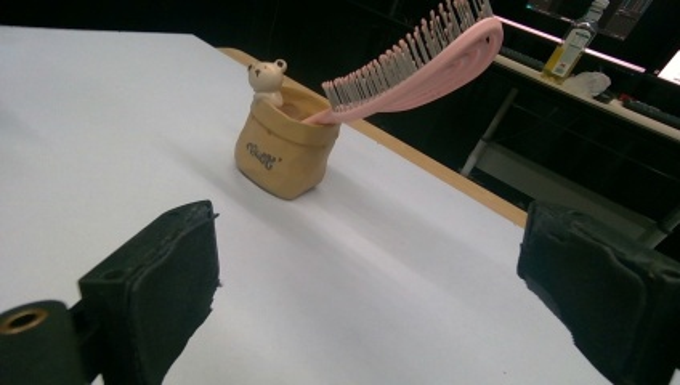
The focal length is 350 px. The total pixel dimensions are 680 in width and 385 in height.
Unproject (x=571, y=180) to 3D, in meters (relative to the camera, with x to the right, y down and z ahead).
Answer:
(1.024, -0.052, 1.527)

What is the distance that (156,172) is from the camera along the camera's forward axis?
289 millimetres

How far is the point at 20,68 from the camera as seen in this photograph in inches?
13.79

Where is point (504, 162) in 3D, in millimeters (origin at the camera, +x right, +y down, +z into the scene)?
(769, -138, 1620)

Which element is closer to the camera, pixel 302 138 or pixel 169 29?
pixel 302 138

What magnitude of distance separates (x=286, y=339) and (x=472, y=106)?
1.619 m

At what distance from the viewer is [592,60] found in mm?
1325

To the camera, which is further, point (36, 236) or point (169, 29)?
point (169, 29)

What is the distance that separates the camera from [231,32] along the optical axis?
1426 mm

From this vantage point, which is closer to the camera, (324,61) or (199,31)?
(199,31)

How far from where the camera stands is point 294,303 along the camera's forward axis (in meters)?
0.228

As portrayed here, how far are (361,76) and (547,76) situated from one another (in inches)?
46.00

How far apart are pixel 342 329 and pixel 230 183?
0.529 feet

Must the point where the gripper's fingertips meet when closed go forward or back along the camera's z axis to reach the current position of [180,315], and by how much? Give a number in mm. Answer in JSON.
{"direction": "back", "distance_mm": 40}

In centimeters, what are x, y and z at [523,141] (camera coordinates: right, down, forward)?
(84.4, -23.1, 159.1)

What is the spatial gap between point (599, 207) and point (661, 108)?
0.435 metres

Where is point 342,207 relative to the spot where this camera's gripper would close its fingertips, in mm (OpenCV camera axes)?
(-6, 8, 220)

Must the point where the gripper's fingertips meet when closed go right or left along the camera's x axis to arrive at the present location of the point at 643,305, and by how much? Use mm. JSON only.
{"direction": "right", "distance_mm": 43}

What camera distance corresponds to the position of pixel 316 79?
1.632 meters

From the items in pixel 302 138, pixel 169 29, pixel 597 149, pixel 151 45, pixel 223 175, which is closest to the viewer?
pixel 302 138

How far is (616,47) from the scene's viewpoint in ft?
4.199

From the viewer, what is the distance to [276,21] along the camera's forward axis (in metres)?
1.404

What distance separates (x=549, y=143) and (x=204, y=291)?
1766 mm

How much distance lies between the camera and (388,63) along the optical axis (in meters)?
0.206

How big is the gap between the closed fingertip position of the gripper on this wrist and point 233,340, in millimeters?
132

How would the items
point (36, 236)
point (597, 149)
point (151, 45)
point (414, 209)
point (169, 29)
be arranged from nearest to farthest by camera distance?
point (36, 236)
point (414, 209)
point (151, 45)
point (169, 29)
point (597, 149)

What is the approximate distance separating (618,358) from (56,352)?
0.304ft
